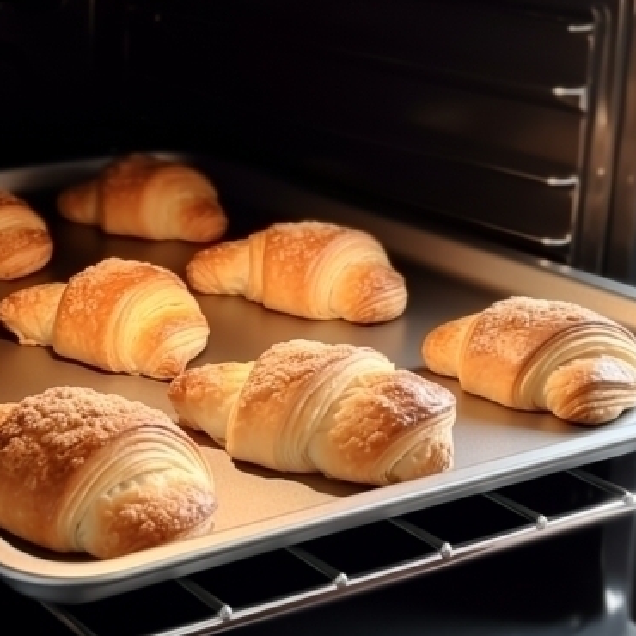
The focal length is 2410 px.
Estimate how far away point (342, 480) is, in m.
0.977
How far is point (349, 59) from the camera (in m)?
1.272
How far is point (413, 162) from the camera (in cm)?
125.4
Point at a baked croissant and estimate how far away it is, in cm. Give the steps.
Location: (320, 413)
Endpoints: (169, 392), (451, 430)
Size in pixels = √((451 - 169)² + (430 - 392)²) = 285 px
Physical size ≈ 11.5 cm
Distance = focal length × physical size / size in pixels = 2410 × 11.5 / 285 = 97.2 cm
